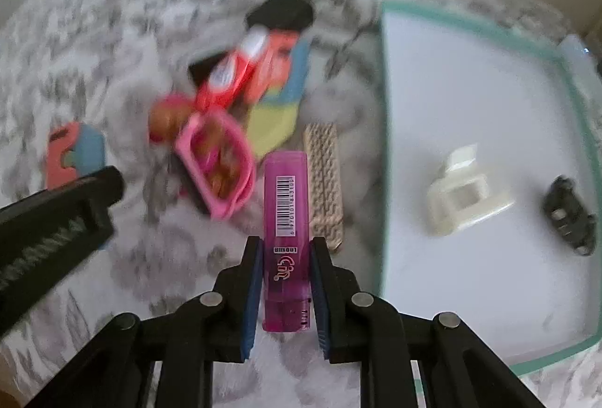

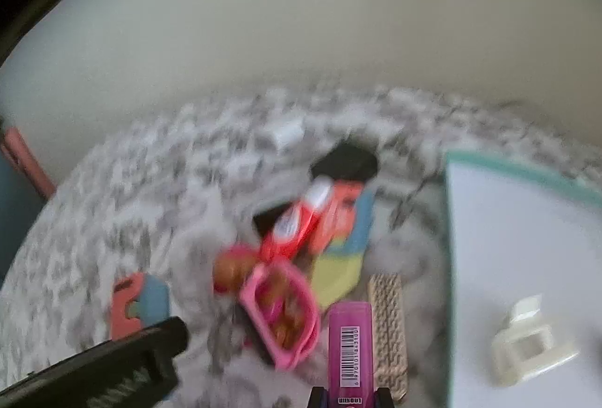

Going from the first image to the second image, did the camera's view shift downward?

no

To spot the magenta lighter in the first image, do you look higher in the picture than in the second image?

yes

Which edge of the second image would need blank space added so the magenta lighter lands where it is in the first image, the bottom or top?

bottom

